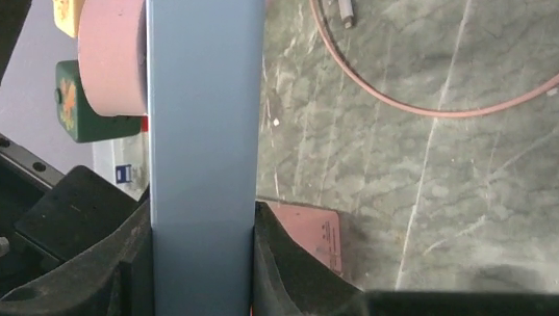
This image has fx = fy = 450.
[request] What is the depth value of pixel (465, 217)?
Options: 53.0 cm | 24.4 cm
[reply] 24.4 cm
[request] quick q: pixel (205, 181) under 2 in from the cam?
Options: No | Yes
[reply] No
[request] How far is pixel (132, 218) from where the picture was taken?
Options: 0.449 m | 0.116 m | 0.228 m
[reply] 0.116 m
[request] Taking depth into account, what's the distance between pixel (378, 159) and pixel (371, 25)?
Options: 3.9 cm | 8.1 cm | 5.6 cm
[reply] 8.1 cm
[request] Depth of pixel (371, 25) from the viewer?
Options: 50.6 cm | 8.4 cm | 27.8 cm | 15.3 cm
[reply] 27.8 cm
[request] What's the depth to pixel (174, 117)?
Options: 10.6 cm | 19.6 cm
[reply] 10.6 cm
